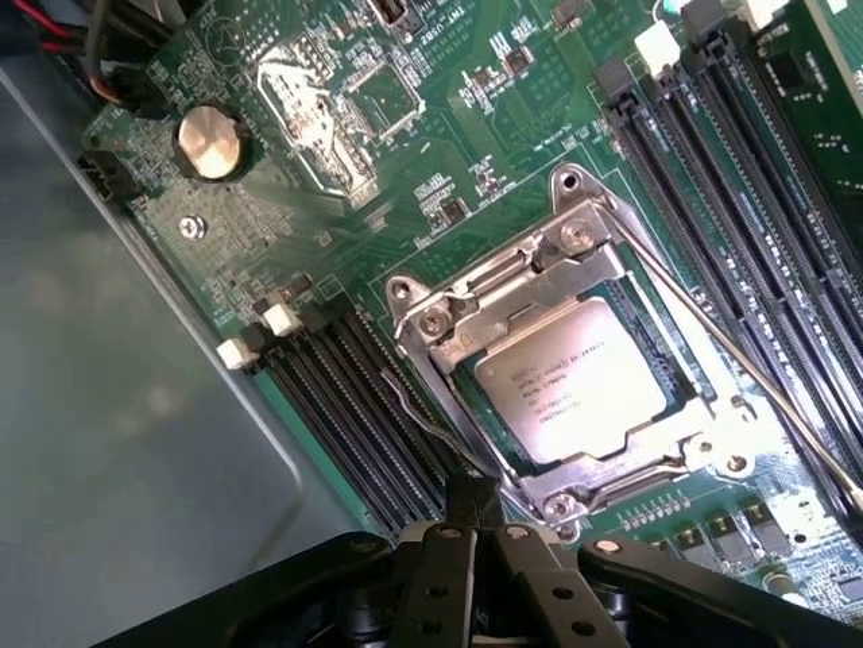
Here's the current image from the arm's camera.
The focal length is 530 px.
**Question:** What are the coordinates, in cm, of the cpu in a camera-centered frame with axes x forward, y left, z up?
**Answer:** [14.8, -4.0, -1.5]

**Question:** Give the position of the thin socket lever in the camera frame (x forward, y left, z up), in cm.
**Answer:** [14.2, -8.0, -0.4]

